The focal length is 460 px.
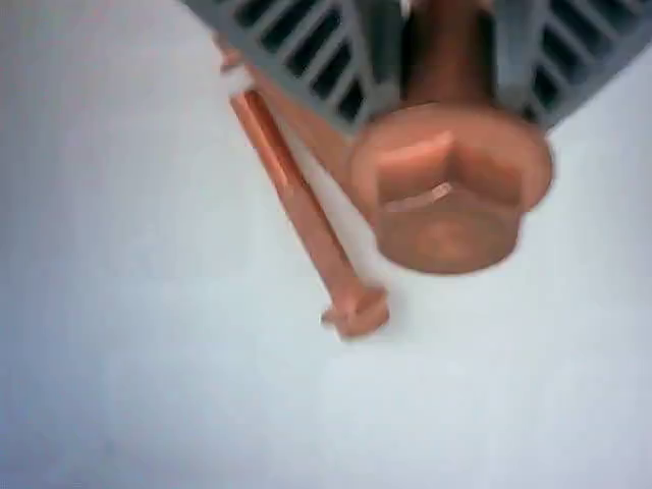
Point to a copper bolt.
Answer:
(449,193)

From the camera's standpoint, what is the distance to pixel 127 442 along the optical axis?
0.838 feet
